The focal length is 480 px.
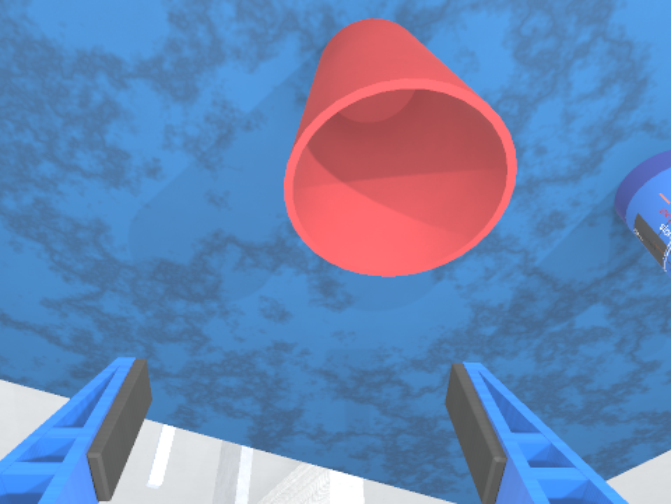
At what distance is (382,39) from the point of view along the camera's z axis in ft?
0.631

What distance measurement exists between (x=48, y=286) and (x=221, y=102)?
203mm

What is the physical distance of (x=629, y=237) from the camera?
33.3cm

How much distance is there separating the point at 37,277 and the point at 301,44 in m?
0.255

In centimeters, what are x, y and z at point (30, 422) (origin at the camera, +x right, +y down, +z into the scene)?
(-125.0, 69.5, 190.0)

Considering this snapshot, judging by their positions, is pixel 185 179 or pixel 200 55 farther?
pixel 185 179

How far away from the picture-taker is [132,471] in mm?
2183

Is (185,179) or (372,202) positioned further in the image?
(185,179)

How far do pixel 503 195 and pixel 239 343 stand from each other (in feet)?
0.915

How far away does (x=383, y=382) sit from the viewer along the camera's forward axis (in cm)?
43.4

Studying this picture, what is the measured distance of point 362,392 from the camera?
443mm

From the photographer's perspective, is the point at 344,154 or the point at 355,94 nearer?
the point at 355,94

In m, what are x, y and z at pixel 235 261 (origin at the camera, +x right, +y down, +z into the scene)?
(-0.071, 0.006, 0.336)

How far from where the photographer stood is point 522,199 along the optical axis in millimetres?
310

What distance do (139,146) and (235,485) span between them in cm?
142.4

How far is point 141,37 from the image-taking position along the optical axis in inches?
9.37

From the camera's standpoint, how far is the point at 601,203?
0.314 m
